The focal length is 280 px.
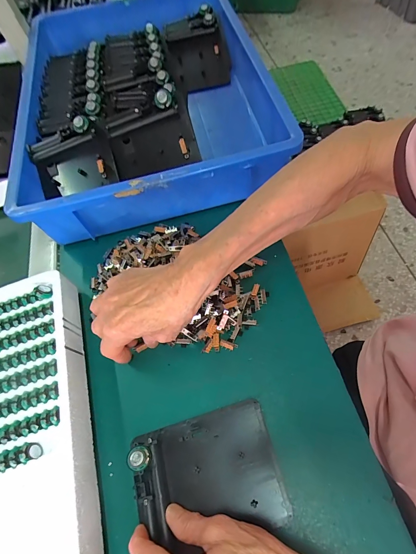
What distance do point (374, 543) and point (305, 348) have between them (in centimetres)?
17.8

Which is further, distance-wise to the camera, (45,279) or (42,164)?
(42,164)

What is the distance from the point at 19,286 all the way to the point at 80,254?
9.4cm

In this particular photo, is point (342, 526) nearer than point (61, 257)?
Yes

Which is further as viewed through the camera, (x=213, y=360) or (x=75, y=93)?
(x=75, y=93)

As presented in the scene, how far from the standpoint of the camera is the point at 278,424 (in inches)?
9.45

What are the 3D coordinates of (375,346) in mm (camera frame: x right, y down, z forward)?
(248, 103, 364)

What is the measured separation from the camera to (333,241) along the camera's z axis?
945 mm

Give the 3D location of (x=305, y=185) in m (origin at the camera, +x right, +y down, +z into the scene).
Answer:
(0.089, -0.076, 0.259)

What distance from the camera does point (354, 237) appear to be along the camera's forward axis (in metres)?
0.954

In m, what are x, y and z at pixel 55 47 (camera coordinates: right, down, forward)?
(-0.296, -0.445, 0.742)

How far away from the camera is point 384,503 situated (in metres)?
0.179

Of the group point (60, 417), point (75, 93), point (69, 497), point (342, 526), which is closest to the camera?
point (342, 526)

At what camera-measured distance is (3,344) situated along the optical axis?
0.331 meters

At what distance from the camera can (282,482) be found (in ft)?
0.683

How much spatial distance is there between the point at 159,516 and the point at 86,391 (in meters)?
0.144

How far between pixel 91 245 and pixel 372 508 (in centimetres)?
45.8

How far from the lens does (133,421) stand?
276 mm

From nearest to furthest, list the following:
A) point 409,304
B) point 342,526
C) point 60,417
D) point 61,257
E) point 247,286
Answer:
point 342,526
point 60,417
point 247,286
point 61,257
point 409,304

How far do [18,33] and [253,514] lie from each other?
2.825 feet

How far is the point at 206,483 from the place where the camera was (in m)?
0.219

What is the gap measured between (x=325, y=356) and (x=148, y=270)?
19.7 cm

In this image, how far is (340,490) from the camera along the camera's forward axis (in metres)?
0.193
